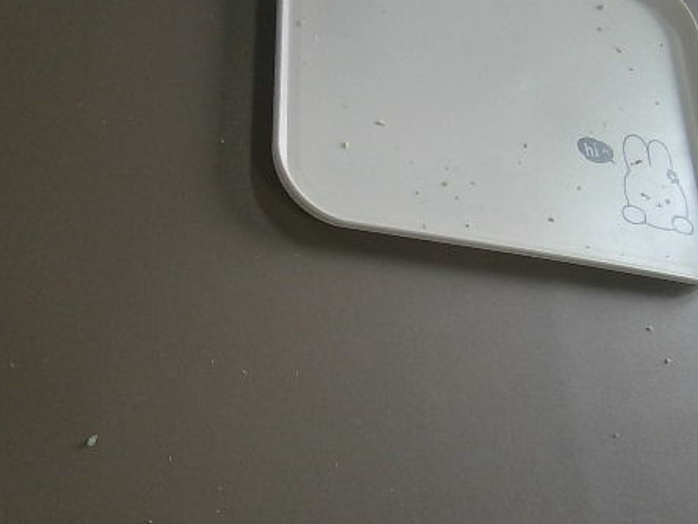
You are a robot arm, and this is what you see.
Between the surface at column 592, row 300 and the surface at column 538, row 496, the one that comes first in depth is the surface at column 538, row 496.
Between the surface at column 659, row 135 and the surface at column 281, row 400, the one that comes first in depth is the surface at column 281, row 400.
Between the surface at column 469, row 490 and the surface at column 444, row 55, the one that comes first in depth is the surface at column 469, row 490.
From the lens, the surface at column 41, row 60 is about 30.3 cm away.
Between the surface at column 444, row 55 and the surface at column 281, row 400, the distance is 21.1 cm.
